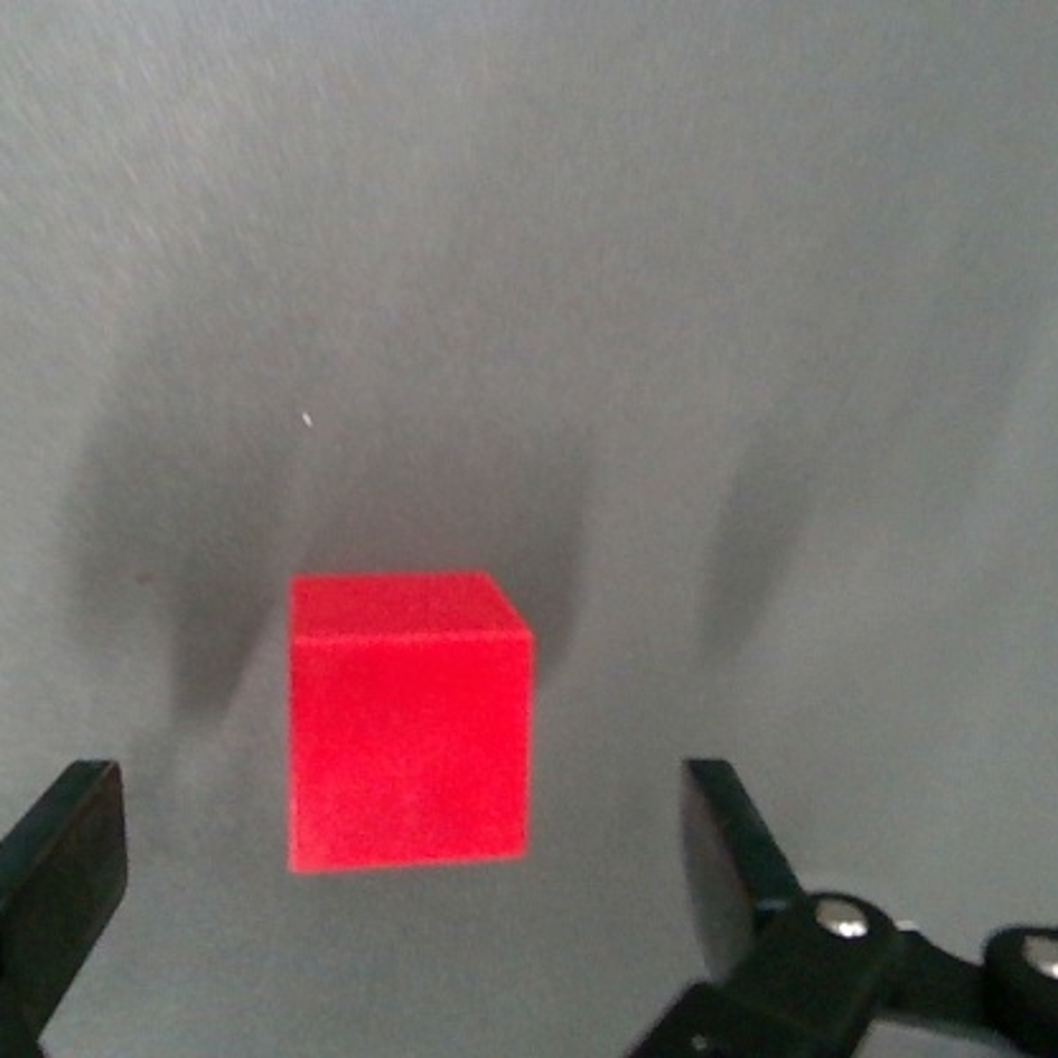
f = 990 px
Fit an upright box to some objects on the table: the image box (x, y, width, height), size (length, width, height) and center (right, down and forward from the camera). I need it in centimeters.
red cube: [290, 572, 244, 300]; [3.3, 3.2, 4.3]; [-2.1, 2.6, 15.5] cm

